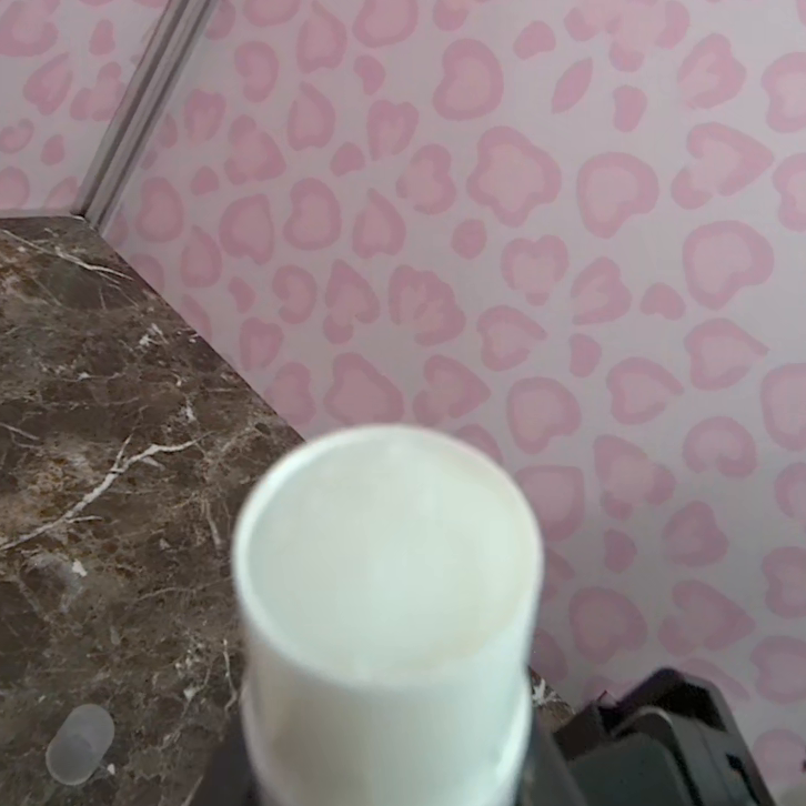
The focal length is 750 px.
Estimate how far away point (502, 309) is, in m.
0.719
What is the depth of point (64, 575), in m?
0.463
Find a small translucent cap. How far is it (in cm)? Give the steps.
Position in the image: (81, 743)
Endpoints: (59, 782), (104, 707)
Span in the image = √((104 − 59)² + (782 − 707)²) = 87 px
Real span ≈ 4.2 cm
Depth = focal length × real span / span in the image = 750 × 4.2 / 87 = 36.2 cm
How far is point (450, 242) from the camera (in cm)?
73.2
